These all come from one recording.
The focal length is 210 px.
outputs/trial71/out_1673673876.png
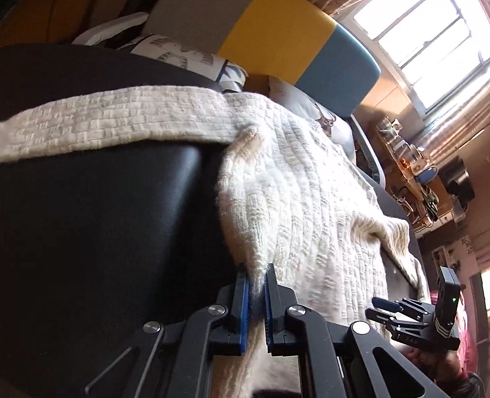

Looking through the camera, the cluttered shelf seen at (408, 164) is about 1185mm away.
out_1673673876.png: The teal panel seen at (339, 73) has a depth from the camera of 799mm.
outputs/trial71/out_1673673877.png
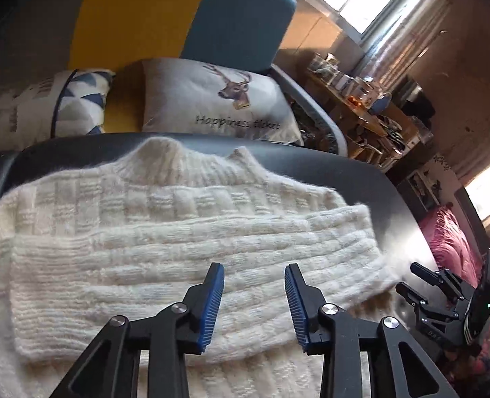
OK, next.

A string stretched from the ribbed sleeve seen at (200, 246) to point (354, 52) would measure 1607mm.
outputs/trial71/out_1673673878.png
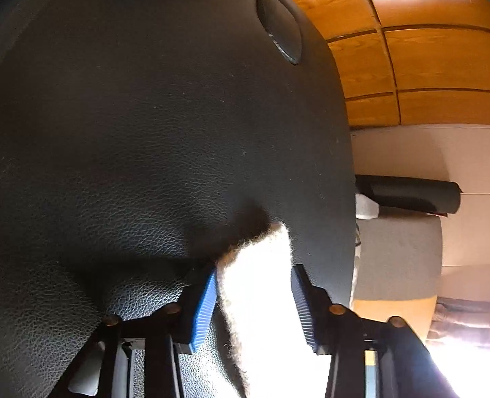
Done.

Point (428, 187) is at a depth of 691mm.
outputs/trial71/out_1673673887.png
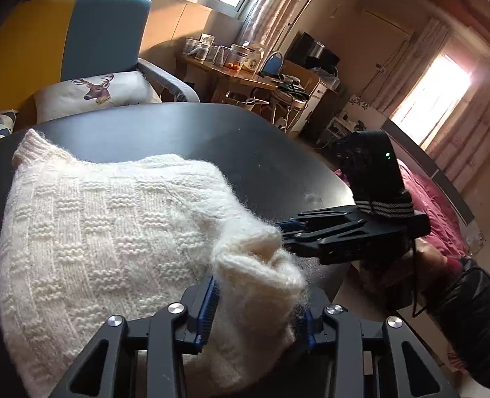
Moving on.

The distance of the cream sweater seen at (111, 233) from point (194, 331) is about 81mm.
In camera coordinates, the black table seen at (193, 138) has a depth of 400mm.
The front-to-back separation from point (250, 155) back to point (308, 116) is 1769mm.
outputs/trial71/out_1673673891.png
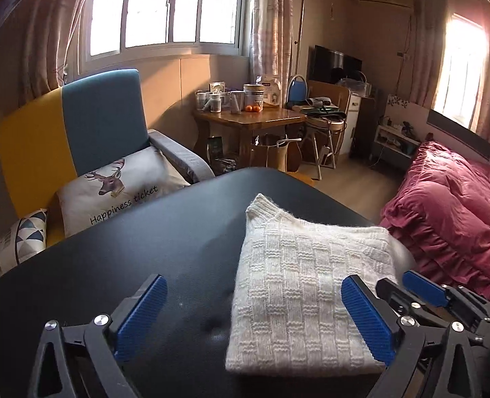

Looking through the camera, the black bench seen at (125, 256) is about 324mm away.
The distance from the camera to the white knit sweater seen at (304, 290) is 208mm.
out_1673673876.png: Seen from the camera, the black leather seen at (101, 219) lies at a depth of 159mm.
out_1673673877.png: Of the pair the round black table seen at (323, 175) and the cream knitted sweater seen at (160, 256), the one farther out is the round black table.
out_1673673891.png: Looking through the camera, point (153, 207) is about 443mm away.
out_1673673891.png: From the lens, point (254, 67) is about 1263mm away.
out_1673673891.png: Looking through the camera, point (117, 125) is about 753mm away.
